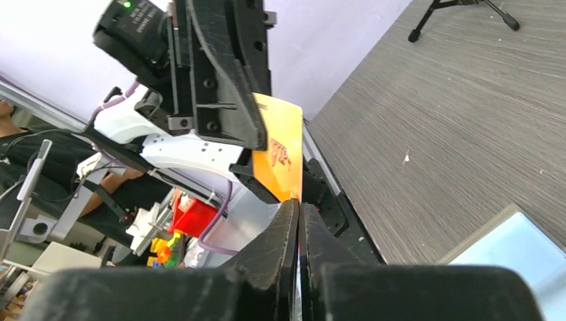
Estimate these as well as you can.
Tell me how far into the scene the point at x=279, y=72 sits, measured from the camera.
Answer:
Roughly 75.0 centimeters.
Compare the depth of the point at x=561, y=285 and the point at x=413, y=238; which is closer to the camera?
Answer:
The point at x=561, y=285, by the look of it.
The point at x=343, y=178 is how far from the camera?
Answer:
Roughly 53.4 centimeters.
